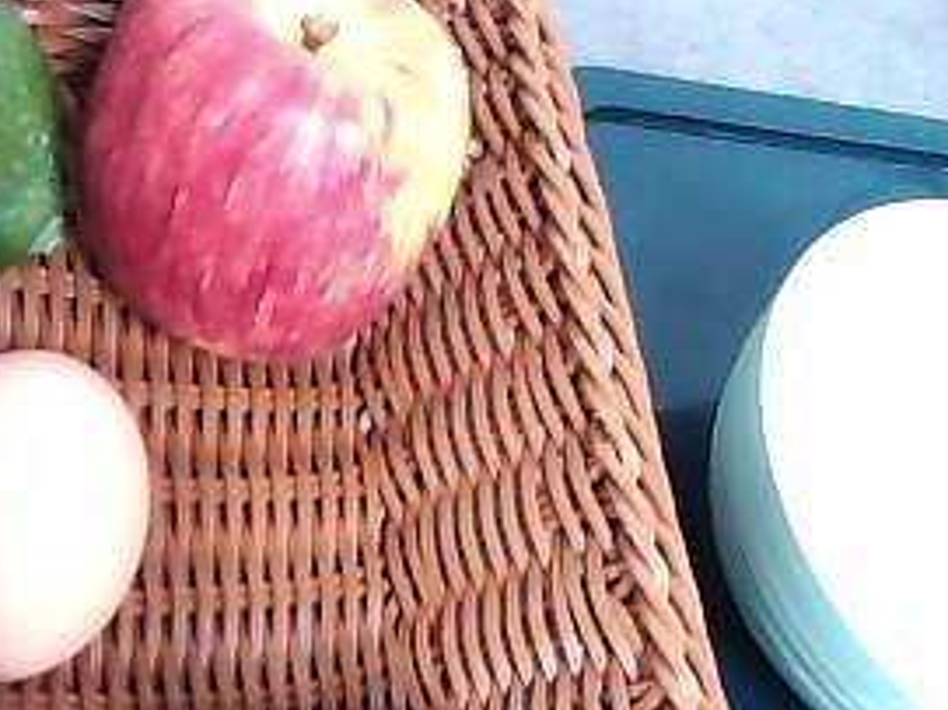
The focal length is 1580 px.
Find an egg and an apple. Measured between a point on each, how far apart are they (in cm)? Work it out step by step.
Egg: at (15, 526), depth ≈ 25.5 cm
Apple: at (281, 106), depth ≈ 27.0 cm
Gap across the image ≈ 8.3 cm
Depth gap = 27.0 − 25.5 = 1.5 cm
Total distance = √(gap across the image² + depth gap²) = √(8.3² + 1.5²) = 8.4 cm
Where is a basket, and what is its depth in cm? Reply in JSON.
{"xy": [414, 529], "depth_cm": 32.3}
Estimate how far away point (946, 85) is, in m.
0.478
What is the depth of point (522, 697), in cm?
29.8
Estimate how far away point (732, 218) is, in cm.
41.8
